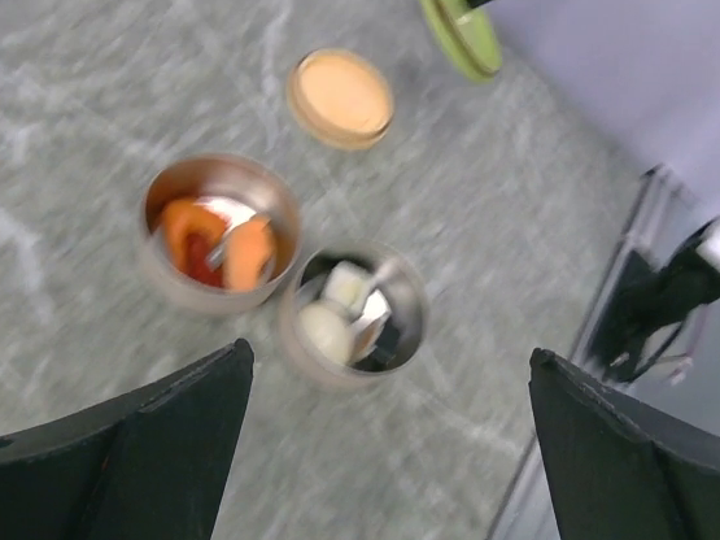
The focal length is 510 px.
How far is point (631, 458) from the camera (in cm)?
8.2
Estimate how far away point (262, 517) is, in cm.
37.7
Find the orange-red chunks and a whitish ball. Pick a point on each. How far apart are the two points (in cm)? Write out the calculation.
Orange-red chunks: pixel (249, 252), depth ≈ 40.6 cm
Whitish ball: pixel (323, 331), depth ≈ 39.7 cm
Gap in the image plane ≈ 8.7 cm
Depth gap = 40.6 - 39.7 = 0.9 cm
Straight-line distance = sqrt(gap in the image plane^2 + depth gap^2) = sqrt(8.7^2 + 0.9^2) = 8.7 cm
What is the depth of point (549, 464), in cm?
12.9
